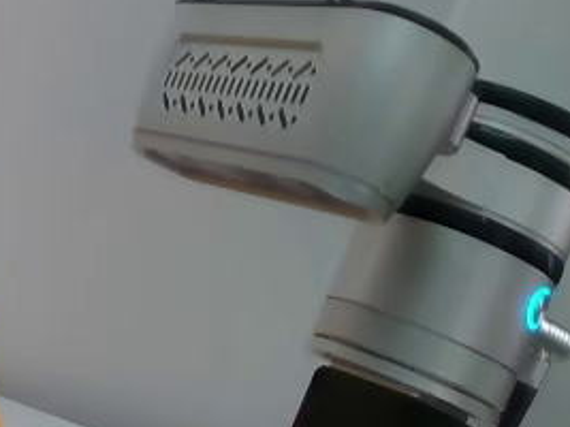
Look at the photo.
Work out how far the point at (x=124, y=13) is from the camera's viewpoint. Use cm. 87 cm
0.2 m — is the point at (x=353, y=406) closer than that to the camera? no
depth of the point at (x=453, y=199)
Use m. 0.37 m
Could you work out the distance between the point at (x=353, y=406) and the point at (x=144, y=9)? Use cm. 56 cm
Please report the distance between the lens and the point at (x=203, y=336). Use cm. 87 cm
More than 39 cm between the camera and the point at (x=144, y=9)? yes
